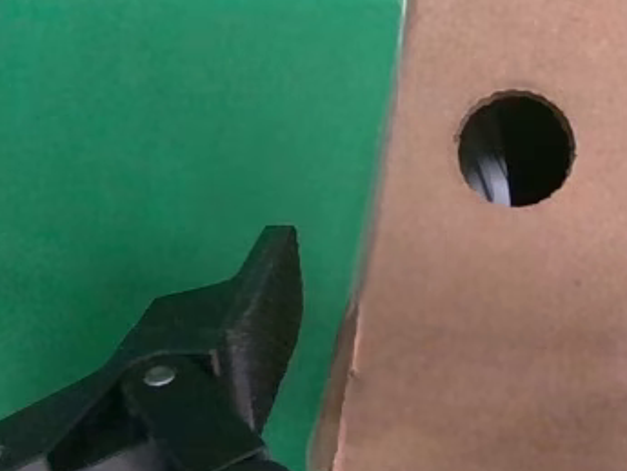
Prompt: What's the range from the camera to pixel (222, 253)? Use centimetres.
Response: 38.2cm

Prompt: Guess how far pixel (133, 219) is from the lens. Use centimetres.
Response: 38.8cm

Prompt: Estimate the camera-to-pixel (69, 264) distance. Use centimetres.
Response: 39.2cm

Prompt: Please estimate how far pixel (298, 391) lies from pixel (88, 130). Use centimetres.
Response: 15.3cm

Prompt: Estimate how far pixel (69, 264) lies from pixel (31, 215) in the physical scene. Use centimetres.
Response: 2.8cm

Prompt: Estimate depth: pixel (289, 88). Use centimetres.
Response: 37.7cm

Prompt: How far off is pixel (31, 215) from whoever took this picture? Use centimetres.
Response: 39.5cm

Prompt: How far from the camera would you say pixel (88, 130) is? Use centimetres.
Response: 39.1cm

